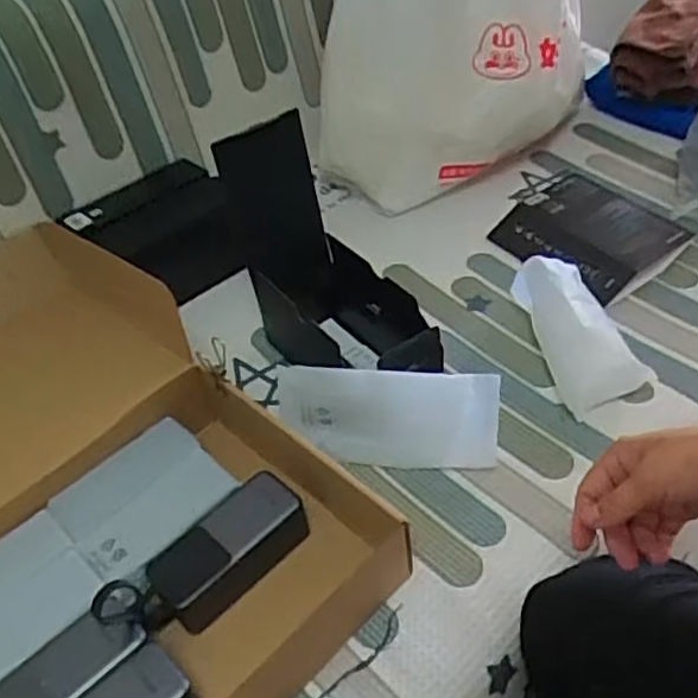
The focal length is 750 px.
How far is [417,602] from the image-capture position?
0.60 metres

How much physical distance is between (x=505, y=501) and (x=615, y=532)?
0.19m

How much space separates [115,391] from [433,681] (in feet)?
1.37

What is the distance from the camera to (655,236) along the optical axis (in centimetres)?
87.2

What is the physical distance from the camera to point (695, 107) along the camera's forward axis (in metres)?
1.01

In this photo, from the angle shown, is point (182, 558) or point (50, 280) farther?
point (50, 280)

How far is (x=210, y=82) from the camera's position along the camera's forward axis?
2.990 ft

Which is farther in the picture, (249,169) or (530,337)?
(530,337)

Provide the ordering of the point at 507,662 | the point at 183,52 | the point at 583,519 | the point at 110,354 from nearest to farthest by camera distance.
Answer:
the point at 583,519
the point at 507,662
the point at 110,354
the point at 183,52

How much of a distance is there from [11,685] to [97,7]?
66.9 cm

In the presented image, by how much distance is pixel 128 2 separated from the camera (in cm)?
82.3

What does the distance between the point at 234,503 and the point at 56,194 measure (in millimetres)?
449

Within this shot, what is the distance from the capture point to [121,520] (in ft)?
2.04

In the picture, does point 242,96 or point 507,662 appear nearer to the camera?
point 507,662

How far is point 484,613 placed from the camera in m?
0.59

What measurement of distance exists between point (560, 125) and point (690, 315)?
38.4 centimetres

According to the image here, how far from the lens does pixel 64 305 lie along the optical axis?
2.722 feet

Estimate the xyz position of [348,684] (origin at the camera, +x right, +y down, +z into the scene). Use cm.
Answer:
(0.0, 25.1, 56.1)

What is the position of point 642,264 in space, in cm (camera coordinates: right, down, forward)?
(32.9, -9.5, 83.9)

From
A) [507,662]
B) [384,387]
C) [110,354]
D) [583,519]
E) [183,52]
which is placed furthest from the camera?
[183,52]

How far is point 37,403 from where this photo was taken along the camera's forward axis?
804mm

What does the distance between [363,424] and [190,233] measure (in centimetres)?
29.0

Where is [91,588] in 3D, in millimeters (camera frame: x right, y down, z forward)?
(-200, 186, 582)
